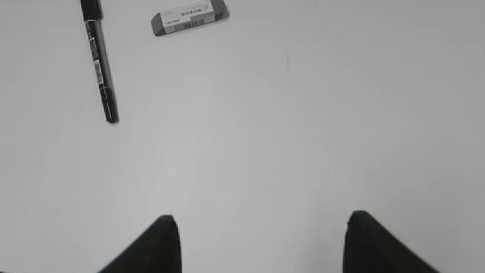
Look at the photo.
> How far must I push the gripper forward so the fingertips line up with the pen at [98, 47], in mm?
Approximately 250 mm.
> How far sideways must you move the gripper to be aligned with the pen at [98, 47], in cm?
Left: 13.1 cm.
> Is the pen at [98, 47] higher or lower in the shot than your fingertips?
Higher.
